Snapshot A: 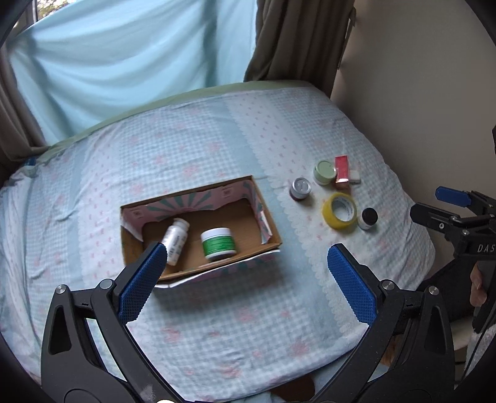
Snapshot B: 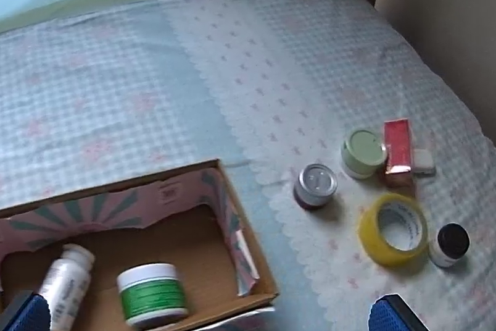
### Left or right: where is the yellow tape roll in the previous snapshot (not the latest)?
Right

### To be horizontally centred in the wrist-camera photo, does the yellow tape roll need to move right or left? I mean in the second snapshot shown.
Left

